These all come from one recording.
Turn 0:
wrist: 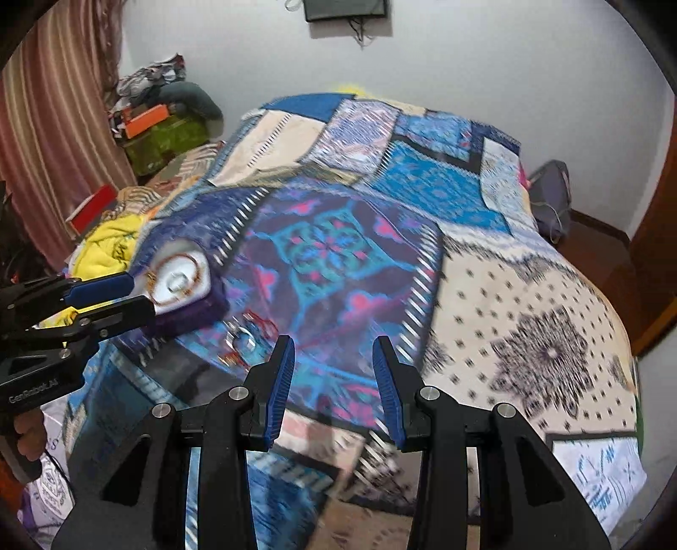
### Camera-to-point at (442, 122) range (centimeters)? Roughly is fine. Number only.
54

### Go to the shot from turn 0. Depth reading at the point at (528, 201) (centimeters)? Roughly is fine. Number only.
48

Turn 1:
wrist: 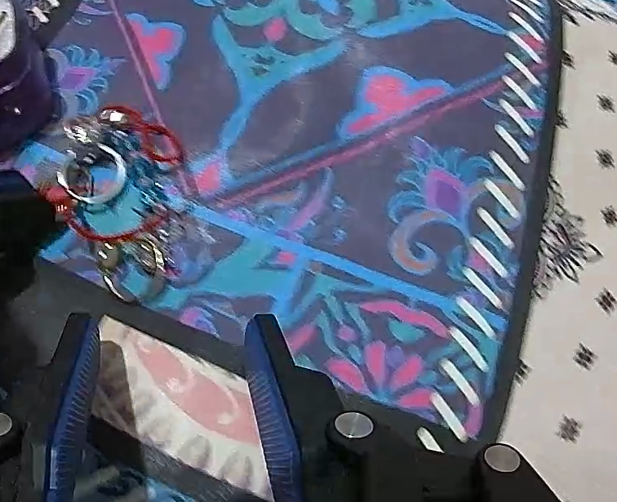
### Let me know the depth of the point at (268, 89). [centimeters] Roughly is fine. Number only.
16

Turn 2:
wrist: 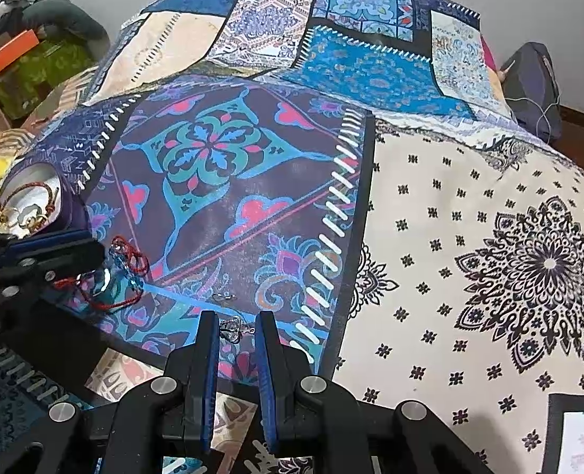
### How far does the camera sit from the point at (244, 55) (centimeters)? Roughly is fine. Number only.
47

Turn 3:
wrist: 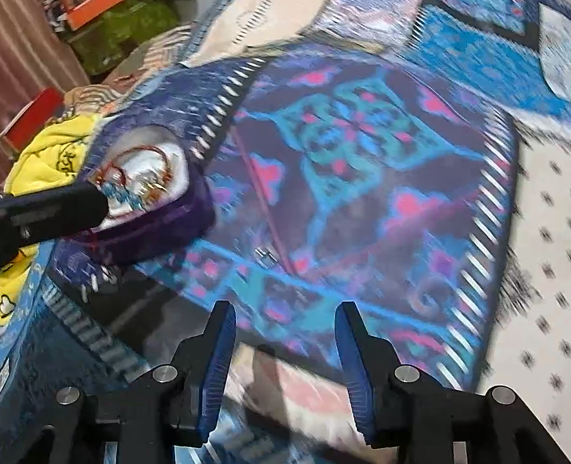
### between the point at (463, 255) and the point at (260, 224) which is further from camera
point at (260, 224)

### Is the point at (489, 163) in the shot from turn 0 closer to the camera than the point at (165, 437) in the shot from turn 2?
no

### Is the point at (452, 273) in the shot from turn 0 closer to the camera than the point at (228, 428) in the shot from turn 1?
no

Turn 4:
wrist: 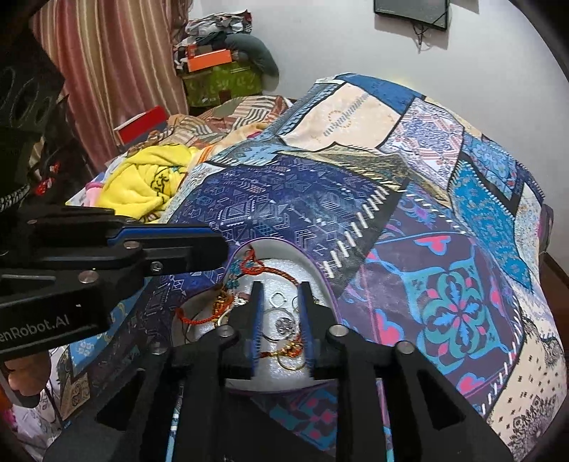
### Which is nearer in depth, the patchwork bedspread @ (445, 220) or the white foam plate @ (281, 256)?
white foam plate

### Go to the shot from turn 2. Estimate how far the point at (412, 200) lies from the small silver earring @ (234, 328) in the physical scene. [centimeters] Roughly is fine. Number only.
12

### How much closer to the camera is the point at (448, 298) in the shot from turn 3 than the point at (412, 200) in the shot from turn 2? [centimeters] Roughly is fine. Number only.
3

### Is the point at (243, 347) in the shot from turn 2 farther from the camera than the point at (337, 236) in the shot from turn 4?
no

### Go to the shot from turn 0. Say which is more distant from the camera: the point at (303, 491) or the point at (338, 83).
point at (338, 83)

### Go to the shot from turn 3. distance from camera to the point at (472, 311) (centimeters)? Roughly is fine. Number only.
14

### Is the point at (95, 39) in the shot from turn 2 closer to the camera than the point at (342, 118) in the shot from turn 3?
no

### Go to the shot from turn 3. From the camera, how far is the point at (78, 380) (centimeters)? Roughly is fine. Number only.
14

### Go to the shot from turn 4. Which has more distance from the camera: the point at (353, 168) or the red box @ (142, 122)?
red box @ (142, 122)

